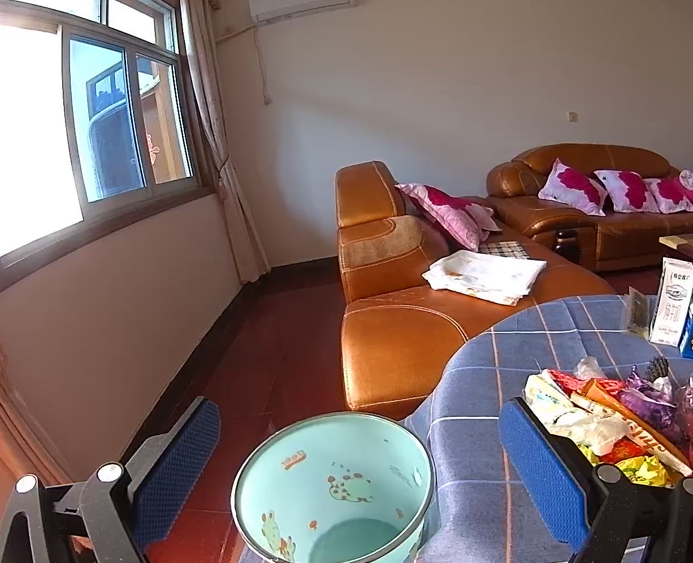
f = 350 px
In the real scene, point (x=529, y=195) and point (x=186, y=367) are separated by 8.0ft, point to point.
In the real scene, point (x=533, y=255) and the bin @ (x=336, y=502) are separated by 4.4ft, point to point.
In the real scene, point (x=425, y=519) and point (x=354, y=32) are separated by 9.6ft, point to point.
In the real scene, point (x=431, y=68) and point (x=261, y=316) are separated by 7.4ft, point to point.
From where the picture was taken, point (x=261, y=316) is about 7.5ft away.
Relative to the camera, the bin @ (x=336, y=502) sits at a depth of 1.5ft.
